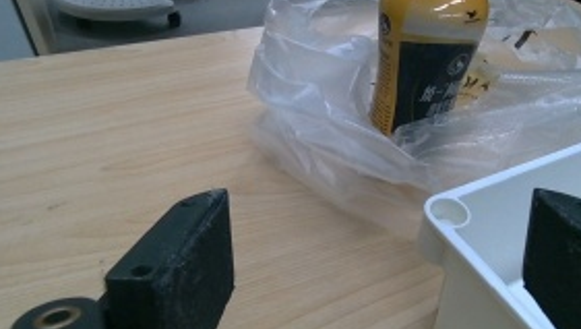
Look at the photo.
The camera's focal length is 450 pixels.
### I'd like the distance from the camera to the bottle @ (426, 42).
~22.4cm

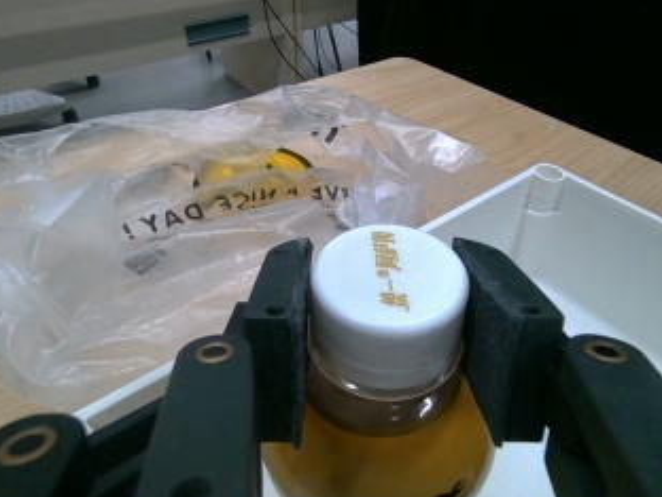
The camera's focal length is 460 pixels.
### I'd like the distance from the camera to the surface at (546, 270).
~30.4cm

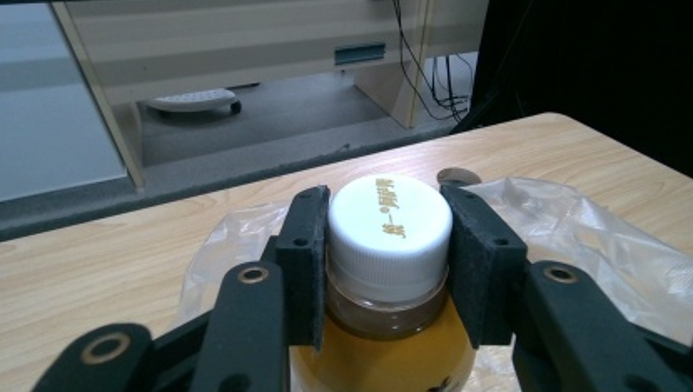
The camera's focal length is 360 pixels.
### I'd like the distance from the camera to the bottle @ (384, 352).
~7.7cm

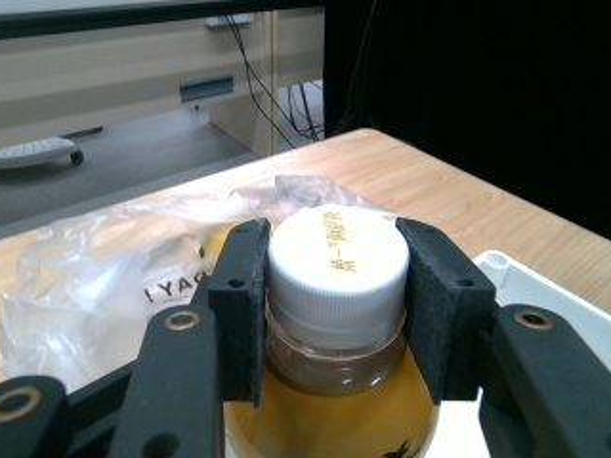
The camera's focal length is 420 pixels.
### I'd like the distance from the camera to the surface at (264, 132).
~178.2cm

